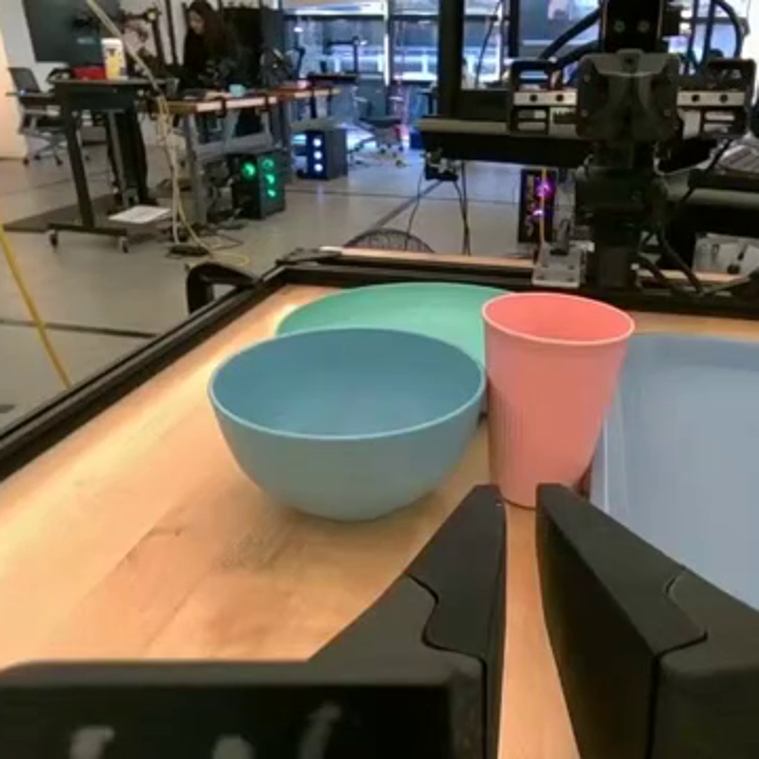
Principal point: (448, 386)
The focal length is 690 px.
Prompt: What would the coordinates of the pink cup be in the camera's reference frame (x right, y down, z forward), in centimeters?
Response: 5.9, -2.0, 34.3

